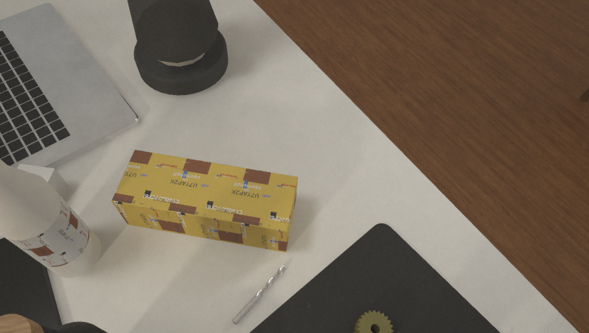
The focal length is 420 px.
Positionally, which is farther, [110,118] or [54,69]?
[54,69]

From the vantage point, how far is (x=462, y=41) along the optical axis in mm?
1716

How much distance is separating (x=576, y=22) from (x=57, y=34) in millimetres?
1987

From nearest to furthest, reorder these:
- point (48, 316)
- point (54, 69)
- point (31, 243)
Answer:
1. point (31, 243)
2. point (48, 316)
3. point (54, 69)

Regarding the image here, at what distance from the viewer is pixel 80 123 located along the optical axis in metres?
0.596

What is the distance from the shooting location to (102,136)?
58.6cm

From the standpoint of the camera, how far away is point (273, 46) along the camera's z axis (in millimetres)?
713

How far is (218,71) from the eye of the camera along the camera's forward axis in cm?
64.6

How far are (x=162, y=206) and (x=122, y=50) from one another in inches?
13.62

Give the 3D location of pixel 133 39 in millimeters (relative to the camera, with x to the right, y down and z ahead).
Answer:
(-269, -213, 707)

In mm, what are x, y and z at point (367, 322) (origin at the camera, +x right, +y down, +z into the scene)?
(78, 169, 457)

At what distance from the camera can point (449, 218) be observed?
1.822 ft

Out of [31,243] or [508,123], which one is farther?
[508,123]

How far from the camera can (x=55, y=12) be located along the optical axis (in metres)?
0.716

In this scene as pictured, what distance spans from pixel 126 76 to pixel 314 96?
295 millimetres

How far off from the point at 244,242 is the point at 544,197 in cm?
119.0

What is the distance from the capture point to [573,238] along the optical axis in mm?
1270

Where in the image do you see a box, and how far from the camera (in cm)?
[208,200], 48.1 cm
